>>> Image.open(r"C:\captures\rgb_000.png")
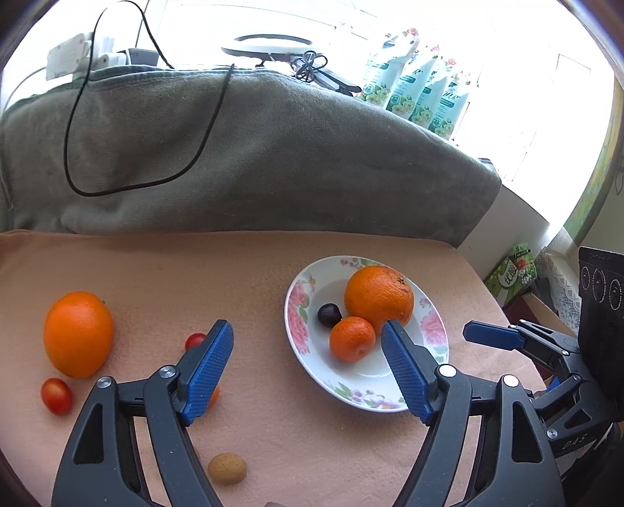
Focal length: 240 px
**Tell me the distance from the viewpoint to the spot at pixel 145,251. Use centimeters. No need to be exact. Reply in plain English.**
22 cm or so.

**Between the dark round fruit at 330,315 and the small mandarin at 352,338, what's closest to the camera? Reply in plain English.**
The small mandarin, I think.

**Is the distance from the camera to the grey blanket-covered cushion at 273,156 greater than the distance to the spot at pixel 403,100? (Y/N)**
N

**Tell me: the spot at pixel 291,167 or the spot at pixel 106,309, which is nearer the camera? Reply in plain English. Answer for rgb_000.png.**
The spot at pixel 106,309, it seems.

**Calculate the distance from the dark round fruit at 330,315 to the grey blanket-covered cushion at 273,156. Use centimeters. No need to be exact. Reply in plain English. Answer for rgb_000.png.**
That's roughly 16 cm.

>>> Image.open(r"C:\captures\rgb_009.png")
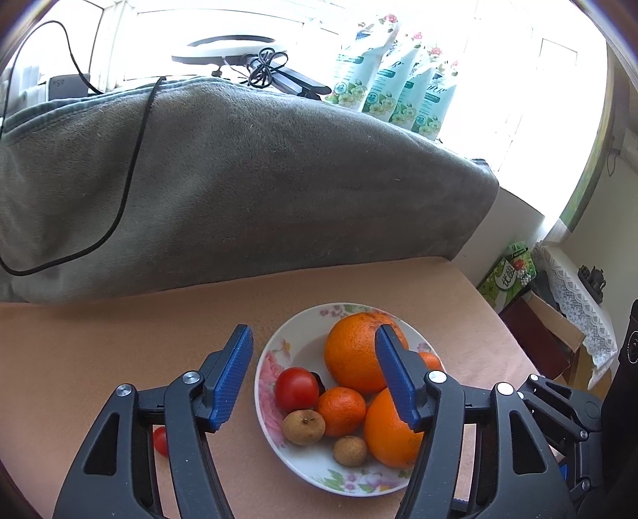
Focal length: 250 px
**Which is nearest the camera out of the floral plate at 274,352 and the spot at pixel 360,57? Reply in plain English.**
The floral plate at 274,352, I think.

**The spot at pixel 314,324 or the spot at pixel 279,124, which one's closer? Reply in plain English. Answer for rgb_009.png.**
The spot at pixel 279,124, it seems.

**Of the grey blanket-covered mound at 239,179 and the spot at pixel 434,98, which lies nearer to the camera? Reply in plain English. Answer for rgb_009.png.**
Going with the grey blanket-covered mound at 239,179.

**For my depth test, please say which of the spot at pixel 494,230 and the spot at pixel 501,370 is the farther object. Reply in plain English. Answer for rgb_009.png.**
Farther: the spot at pixel 494,230

